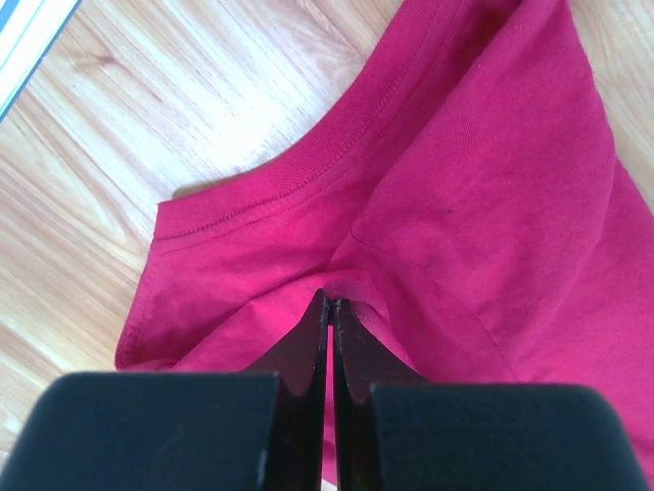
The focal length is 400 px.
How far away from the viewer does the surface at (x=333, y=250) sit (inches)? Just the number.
7.2
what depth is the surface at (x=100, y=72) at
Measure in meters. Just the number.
0.162
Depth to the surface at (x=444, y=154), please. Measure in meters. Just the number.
0.152
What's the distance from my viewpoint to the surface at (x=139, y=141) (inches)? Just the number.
6.8
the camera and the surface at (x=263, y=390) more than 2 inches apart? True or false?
false
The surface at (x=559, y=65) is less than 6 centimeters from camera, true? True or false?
false
